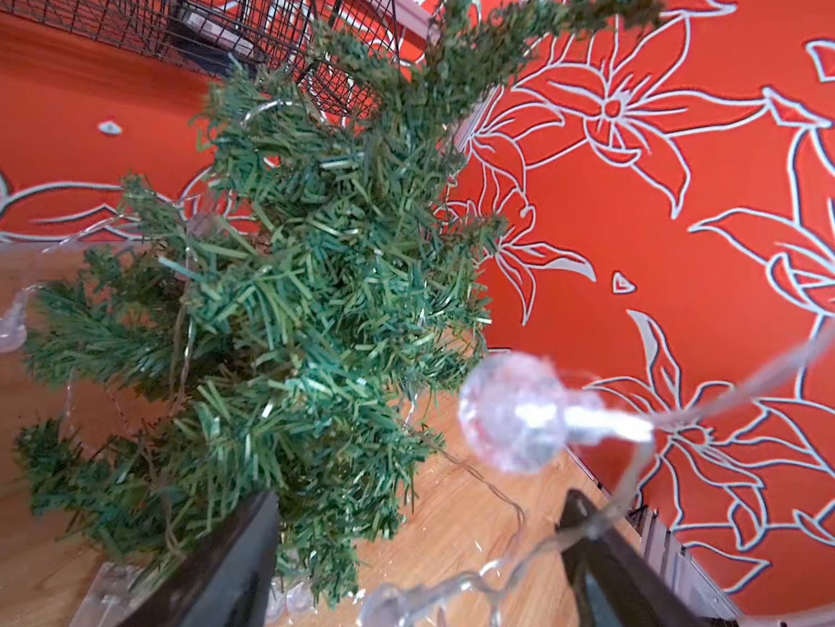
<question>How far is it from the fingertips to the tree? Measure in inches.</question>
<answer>approximately 2.8 in</answer>
